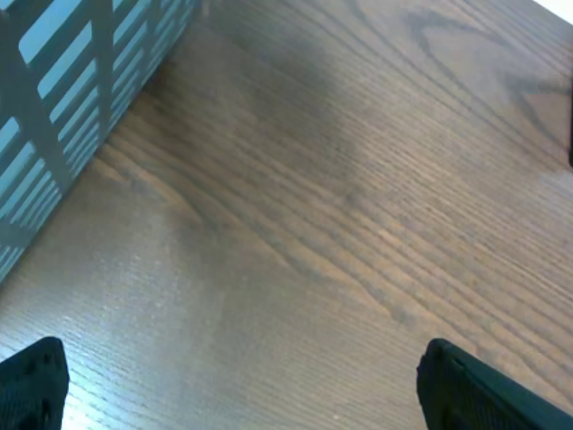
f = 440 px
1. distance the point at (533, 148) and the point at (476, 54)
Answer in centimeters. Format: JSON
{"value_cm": 10.2}
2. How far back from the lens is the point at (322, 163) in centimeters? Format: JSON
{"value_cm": 35.7}
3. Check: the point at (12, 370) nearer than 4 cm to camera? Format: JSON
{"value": false}
